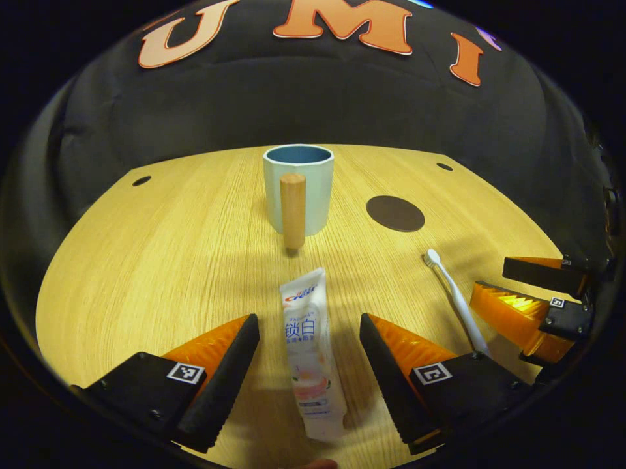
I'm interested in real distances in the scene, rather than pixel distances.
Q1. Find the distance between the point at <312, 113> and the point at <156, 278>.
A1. 56.5 cm.

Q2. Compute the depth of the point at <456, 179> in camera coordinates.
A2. 45.4 cm.

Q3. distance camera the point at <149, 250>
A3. 22.2 cm.

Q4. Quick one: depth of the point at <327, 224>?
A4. 27.7 cm.

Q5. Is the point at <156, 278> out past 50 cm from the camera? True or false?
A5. False.

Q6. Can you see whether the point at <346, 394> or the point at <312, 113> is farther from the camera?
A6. The point at <312, 113>.

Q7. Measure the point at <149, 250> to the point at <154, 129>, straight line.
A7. 50.7 cm.

